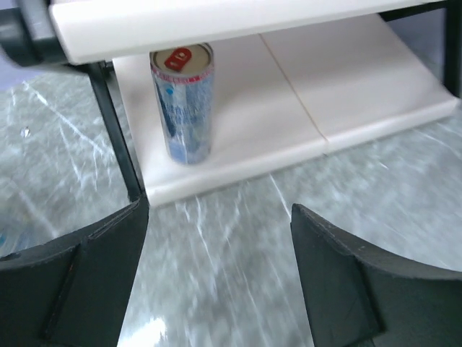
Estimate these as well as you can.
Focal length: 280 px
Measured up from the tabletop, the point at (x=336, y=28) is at three centimetres.
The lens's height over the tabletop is thirty-one centimetres.
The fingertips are seventeen centimetres off the tabletop.
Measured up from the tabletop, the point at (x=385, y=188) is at zero centimetres.
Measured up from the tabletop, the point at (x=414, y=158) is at zero centimetres.
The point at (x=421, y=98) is three centimetres above the tabletop.
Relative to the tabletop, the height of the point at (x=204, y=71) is fifteen centimetres.
